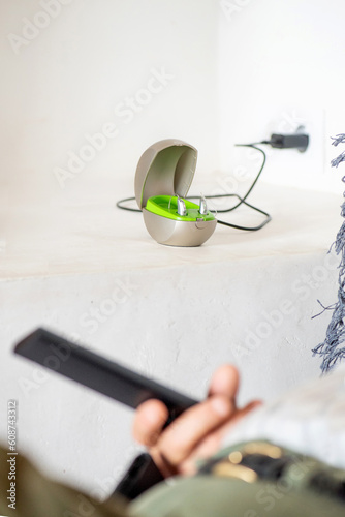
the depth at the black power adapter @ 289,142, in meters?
1.485 meters

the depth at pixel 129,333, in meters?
0.911 meters

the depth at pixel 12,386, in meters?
0.871 meters

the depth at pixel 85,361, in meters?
0.514 meters

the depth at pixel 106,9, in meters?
1.675 meters

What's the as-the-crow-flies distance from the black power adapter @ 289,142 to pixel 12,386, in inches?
29.1 inches

